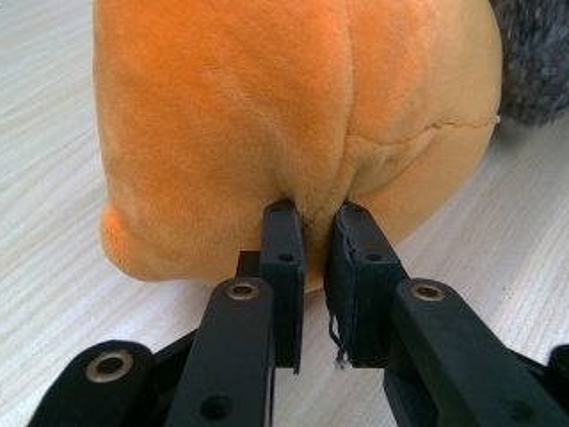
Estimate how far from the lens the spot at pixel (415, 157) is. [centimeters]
about 10.6 cm

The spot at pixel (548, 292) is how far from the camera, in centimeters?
about 14.7 cm

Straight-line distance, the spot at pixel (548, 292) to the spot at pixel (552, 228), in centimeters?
about 3.2 cm

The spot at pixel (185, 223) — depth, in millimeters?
about 104 mm

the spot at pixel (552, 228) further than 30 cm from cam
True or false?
false

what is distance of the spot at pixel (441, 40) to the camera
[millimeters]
about 102 mm

